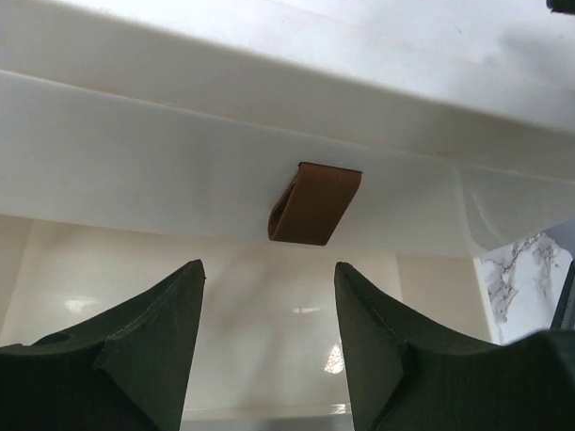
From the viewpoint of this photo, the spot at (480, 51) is 11.8 cm away.
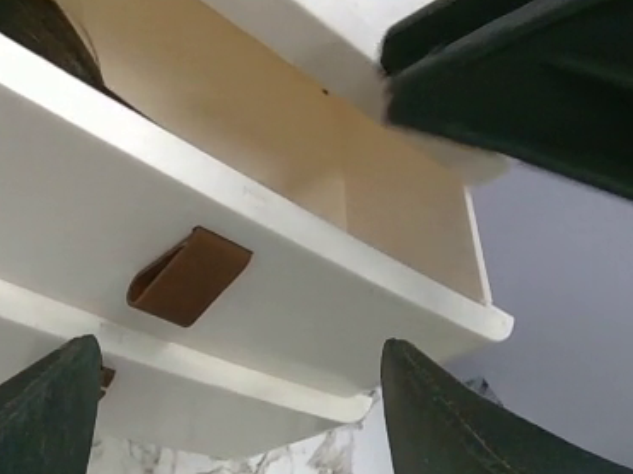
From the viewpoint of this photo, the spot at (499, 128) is 16.0 cm away.
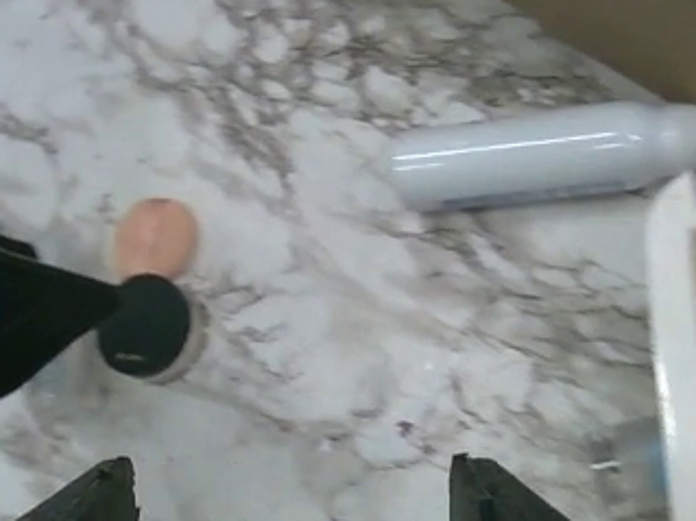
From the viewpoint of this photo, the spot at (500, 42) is 50.8 cm away.
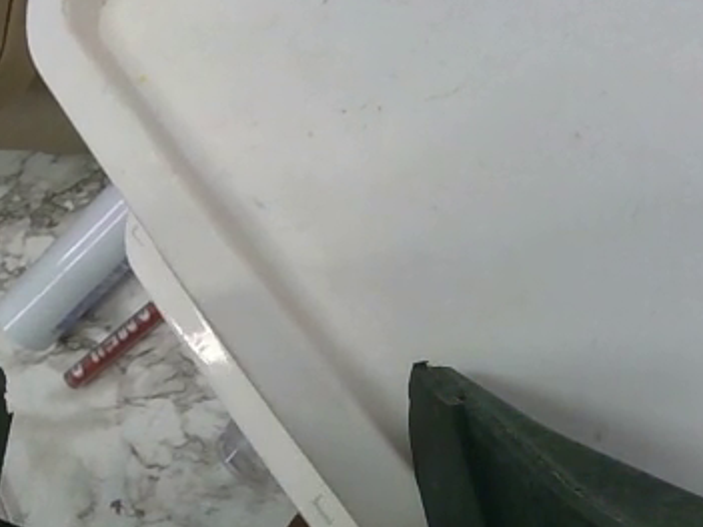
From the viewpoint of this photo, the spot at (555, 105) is 15.4 cm away.
